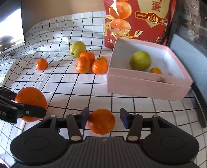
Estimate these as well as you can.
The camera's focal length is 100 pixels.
estimated depth of the large orange at (31, 98) (inches) = 4.8
estimated depth of the small tangerine at (101, 121) (inches) = 4.5
estimated depth of the pink box at (142, 85) (inches) = 7.0
estimated depth of pixel (140, 72) (inches) = 6.3
estimated depth of pixel (87, 69) (inches) = 9.7
estimated depth of the tiny orange fruit at (156, 71) (inches) = 9.0
range the pink box at (142, 85) to the tiny orange fruit at (156, 71) (inches) = 3.6
camera depth of the green lemon at (140, 60) (inches) = 9.3
